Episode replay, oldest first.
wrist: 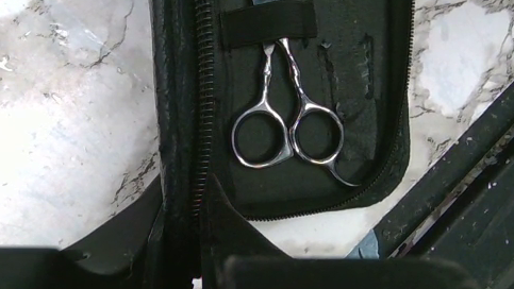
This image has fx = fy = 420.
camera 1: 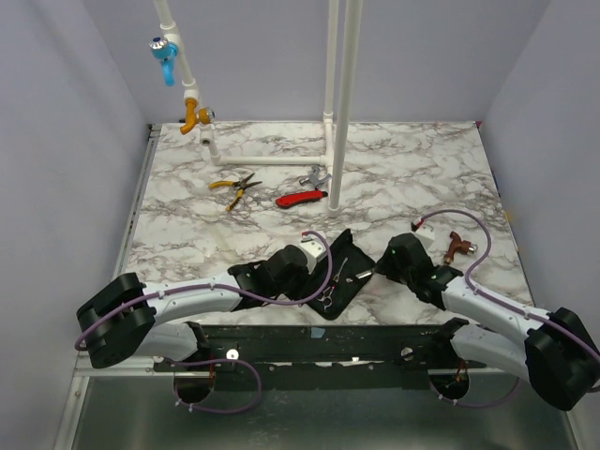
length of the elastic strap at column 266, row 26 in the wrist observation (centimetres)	4
